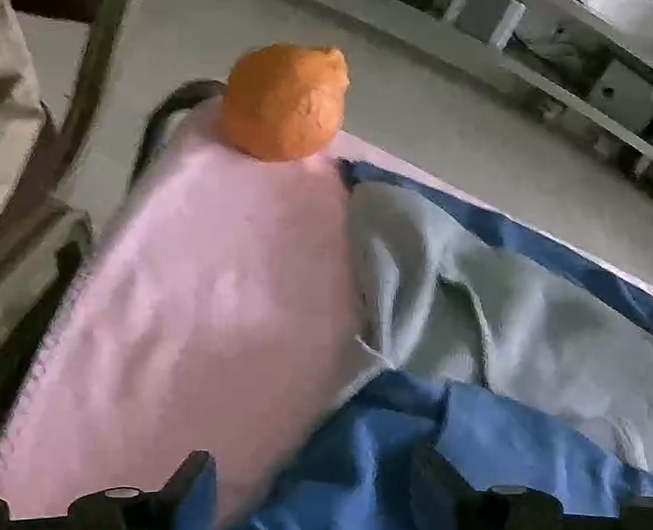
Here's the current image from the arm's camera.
1. Quick one: depth of the pink-covered table at [190, 293]?
A. 101.8 inches
B. 14.4 inches
C. 27.7 inches
D. 53.1 inches
B. 14.4 inches
2. Say the depth of the spot at pixel [242, 264].
A. 8.6 inches
B. 16.0 inches
B. 16.0 inches
3. How far off is the orange fruit at [285, 101] from whoever took this picture?
A. 11.9 inches
B. 18.4 inches
C. 7.7 inches
B. 18.4 inches
4. Which sits further from the lens, the spot at pixel [228, 146] or the spot at pixel [190, 90]?
A. the spot at pixel [190, 90]
B. the spot at pixel [228, 146]
A. the spot at pixel [190, 90]
5. The spot at pixel [291, 385] and the spot at pixel [578, 64]: how much farther off is the second one?
A. 77.8 inches
B. 165.7 inches
C. 352.9 inches
D. 751.9 inches
A. 77.8 inches
6. is the spot at pixel [586, 97] more distant from the lens than the spot at pixel [239, 392]
A. No
B. Yes
B. Yes
